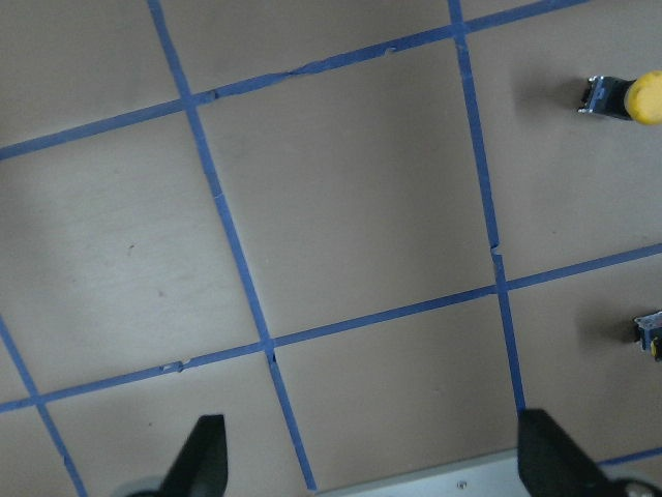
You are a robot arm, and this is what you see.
How far forward must the end effector still travel before its fingertips draw level with the yellow button located at <644, 93>? approximately 20 centimetres
Should the gripper go up or down in the onboard camera view so it's aimed squarely at the yellow button located at <644, 93>? up
Which way to the yellow button located at <644, 93> from the tool tip, left or right? right
